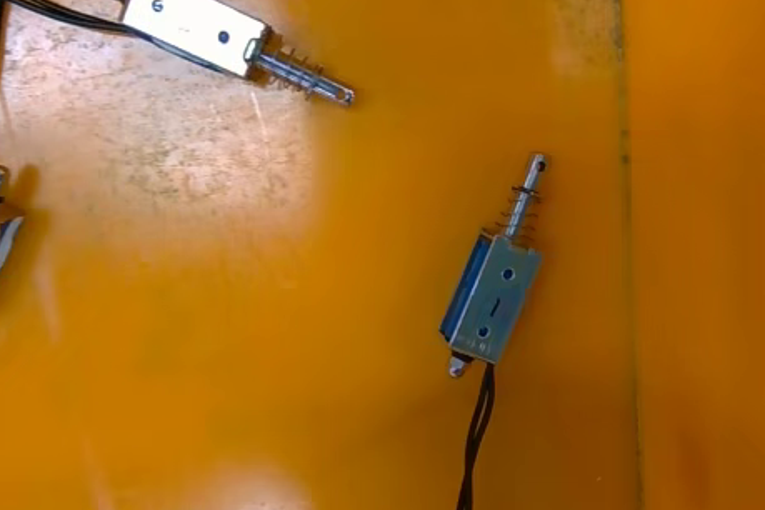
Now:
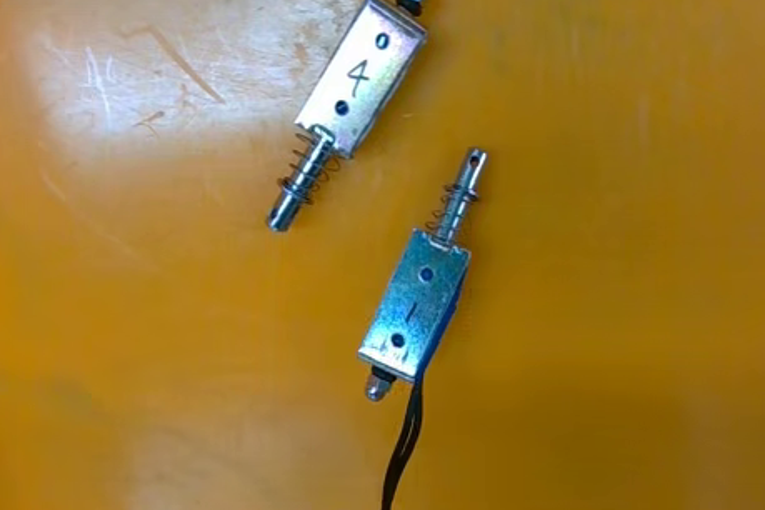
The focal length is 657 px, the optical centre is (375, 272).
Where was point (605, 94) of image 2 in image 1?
[189, 249]
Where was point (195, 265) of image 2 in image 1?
out of view
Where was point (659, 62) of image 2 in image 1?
[230, 220]
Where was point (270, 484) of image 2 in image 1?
out of view
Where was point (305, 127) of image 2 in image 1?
out of view
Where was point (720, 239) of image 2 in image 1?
[313, 360]
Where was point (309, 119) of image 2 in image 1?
out of view
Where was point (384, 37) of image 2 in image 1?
out of view
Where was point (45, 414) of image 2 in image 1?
out of view
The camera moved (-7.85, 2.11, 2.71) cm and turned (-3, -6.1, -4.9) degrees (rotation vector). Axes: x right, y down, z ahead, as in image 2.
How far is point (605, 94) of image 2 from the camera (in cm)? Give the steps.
In image 1: (189, 249)
Lens distortion: small
Without the rotation = (189, 249) rotated by (3, 6.1, 4.9) degrees = (266, 203)
Parallax in x = 266 − 605 = -339 px
Pixels from centre = 266 − 375 = -109 px
Depth = (focal length × move right − pixels from centre × move ahead) ÷ parallax = (657 × (-7.85) − (-109) × 2.71) ÷ (-339) = (-5157.45 − (-295.39)) ÷ (-339) = -4862.06 ÷ (-339) = 14.3 cm
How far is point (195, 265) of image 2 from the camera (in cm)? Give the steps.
In image 1: out of view, so can't triangulate
Depth ≈ 15.8 cm
